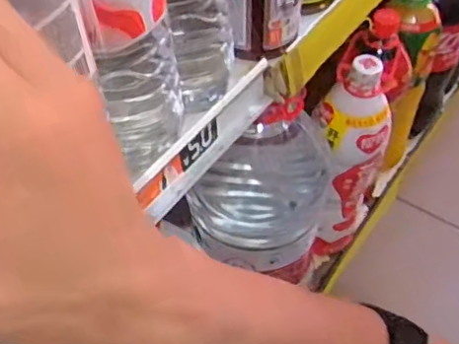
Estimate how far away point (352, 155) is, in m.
0.65
